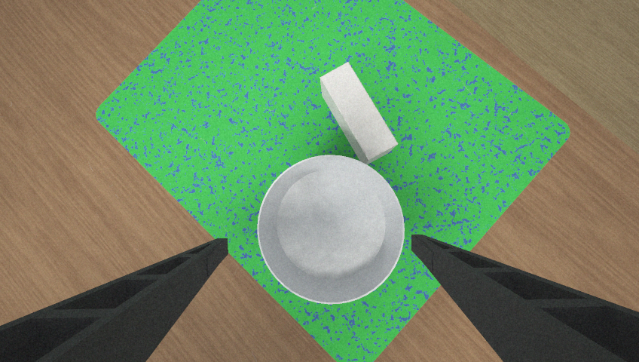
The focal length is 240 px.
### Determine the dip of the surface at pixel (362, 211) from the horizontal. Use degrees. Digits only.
0

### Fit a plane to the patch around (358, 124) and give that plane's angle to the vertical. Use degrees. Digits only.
90

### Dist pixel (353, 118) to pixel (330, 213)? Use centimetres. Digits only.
8.6

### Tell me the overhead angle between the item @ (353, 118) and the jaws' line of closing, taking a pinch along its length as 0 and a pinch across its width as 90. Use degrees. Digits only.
62

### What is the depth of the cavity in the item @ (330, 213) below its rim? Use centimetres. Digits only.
4.0

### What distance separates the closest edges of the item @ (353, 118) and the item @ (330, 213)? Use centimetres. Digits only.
0.6

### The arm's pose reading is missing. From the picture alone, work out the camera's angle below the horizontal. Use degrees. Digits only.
83

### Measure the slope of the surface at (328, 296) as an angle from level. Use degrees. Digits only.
86

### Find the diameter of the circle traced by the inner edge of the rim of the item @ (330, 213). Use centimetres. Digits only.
10.7

